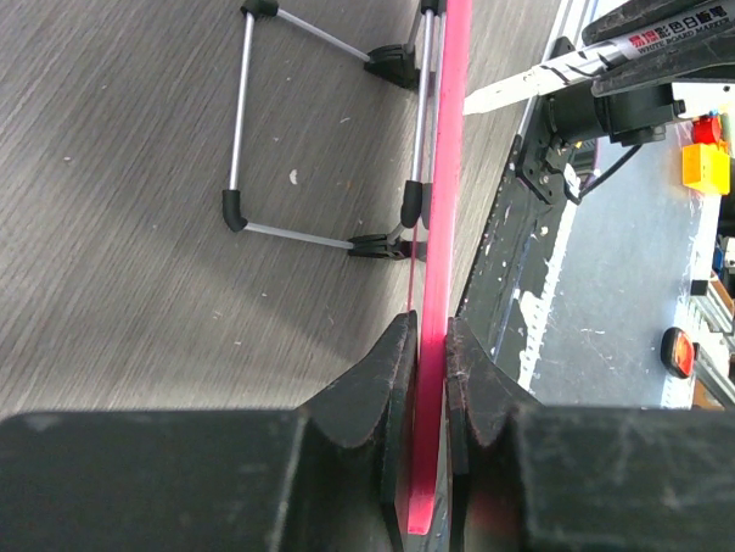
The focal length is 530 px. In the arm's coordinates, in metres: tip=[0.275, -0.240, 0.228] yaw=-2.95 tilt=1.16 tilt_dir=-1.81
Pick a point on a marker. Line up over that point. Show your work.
Marker: at (562, 71)
Going straight down, the gripper lands at: (173, 323)
Error right in the image ≈ 0.042 m
Error up in the image ≈ 0.082 m
Image right, in the arm's axes = (cos(yaw), sin(yaw)) = (cos(-2.95), sin(-2.95)) = (-0.982, -0.190)
Image up, in the arm's axes = (-sin(yaw), cos(yaw)) = (0.190, -0.982)
Move = error right · image right + error up · image up = 0.042 · (-0.982, -0.190) + 0.082 · (0.190, -0.982) = (-0.026, -0.089) m
Goal = tip + move = (0.275, -0.240) + (-0.026, -0.089) = (0.249, -0.329) m
Length of the move = √((-0.026)² + (-0.089)²) = 0.093 m
Already lined up (within 0.02 m)? 0.093 ≥ 0.02, so no
